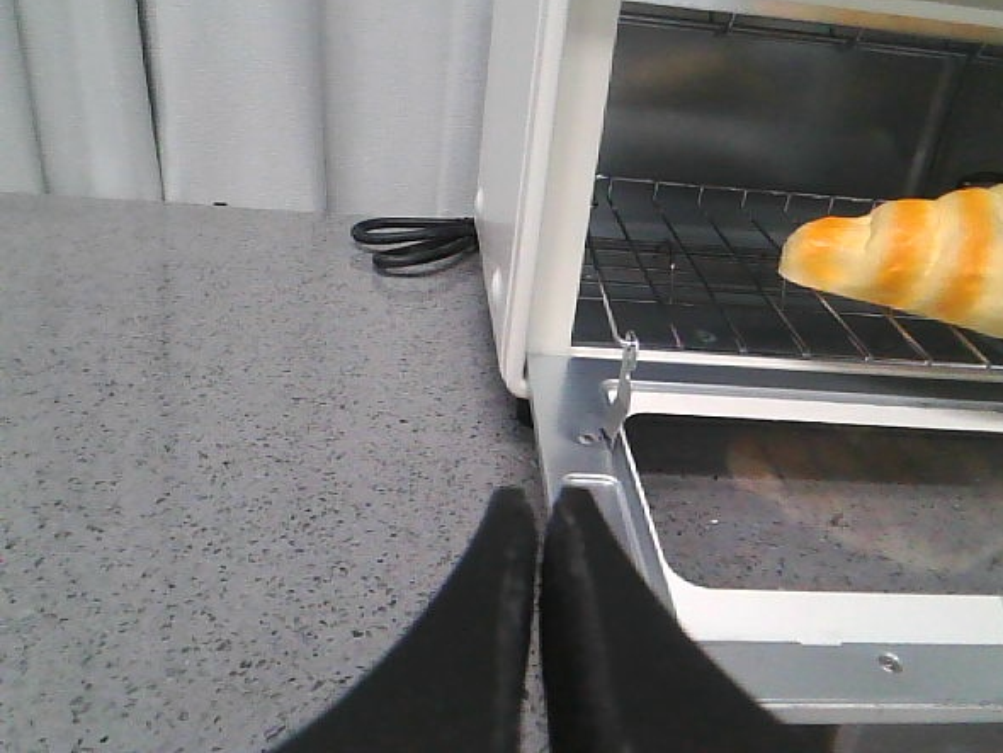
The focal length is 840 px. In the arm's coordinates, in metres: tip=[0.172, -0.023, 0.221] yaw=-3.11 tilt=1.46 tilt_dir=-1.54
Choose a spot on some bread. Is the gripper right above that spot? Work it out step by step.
Bread: at (988, 260)
Where the gripper would land: below the picture
Error right in the picture ≈ 0.165 m
Error up in the picture ≈ 0.193 m
Picture right, in the arm's axes = (cos(yaw), sin(yaw)) = (cos(-3.11), sin(-3.11)) = (-1.000, -0.032)
Picture up, in the arm's axes = (-sin(yaw), cos(yaw)) = (0.032, -1.000)
Move = error right × picture right + error up × picture up = 0.165 × (-1.000, -0.032) + 0.193 × (0.032, -1.000) = (-0.159, -0.198) m
New position = tip + move = (0.172, -0.023) + (-0.159, -0.198) = (0.013, -0.221) m
Distance to move = √((-0.159)² + (-0.198)²) = 0.254 m
Lined up (within 0.02 m)? 0.254 ≥ 0.02, so no
